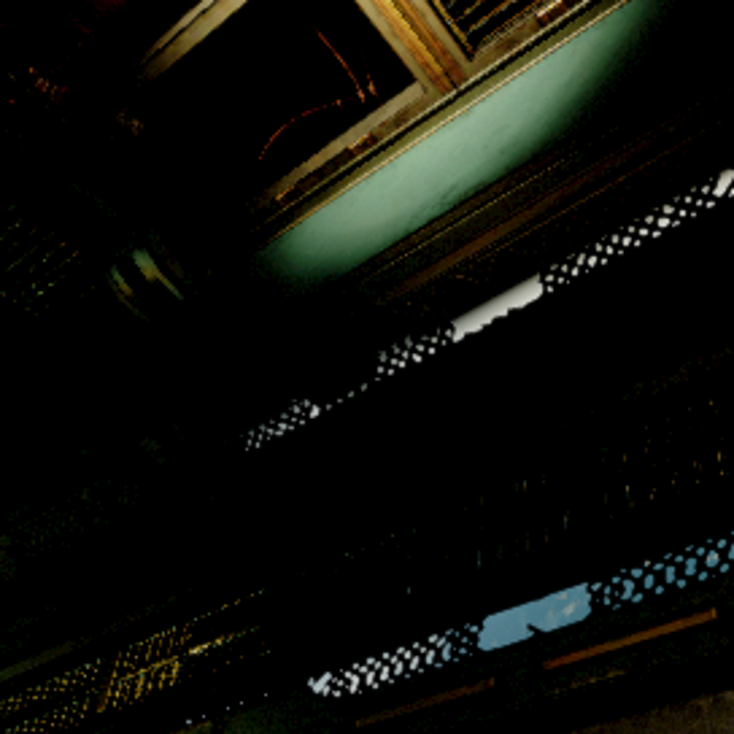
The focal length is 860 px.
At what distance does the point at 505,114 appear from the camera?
3846 millimetres

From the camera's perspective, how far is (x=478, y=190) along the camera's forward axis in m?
3.62

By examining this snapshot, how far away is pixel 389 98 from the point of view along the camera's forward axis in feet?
14.7

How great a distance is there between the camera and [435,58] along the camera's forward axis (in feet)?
13.6

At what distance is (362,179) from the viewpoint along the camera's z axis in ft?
14.7

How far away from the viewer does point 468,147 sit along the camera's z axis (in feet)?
12.8

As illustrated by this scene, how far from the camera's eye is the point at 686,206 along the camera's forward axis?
311 centimetres
